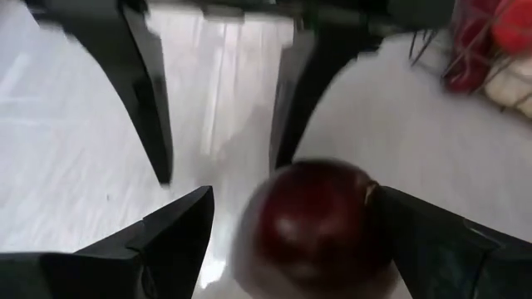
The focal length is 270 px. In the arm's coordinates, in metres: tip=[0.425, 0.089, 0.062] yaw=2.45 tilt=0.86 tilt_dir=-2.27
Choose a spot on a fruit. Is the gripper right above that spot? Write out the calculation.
Fruit: at (316, 224)
Spot straight below the gripper: (293, 198)
Error right in the picture: about 0.006 m
Error up in the picture: about -0.014 m
Picture right, in the arm's axes = (cos(yaw), sin(yaw)) = (cos(2.45), sin(2.45)) = (-0.770, 0.638)
Picture up, in the arm's axes = (-sin(yaw), cos(yaw)) = (-0.638, -0.770)
Move = error right * picture right + error up * picture up = 0.006 * (-0.770, 0.638) + (-0.014) * (-0.638, -0.770) = (0.004, 0.015) m
Goal = tip + move = (0.425, 0.089) + (0.004, 0.015) = (0.429, 0.104) m
Distance to move = sqrt(0.004^2 + 0.015^2) = 0.016 m
Lined up (within 0.02 m)? 0.016 < 0.02, so yes
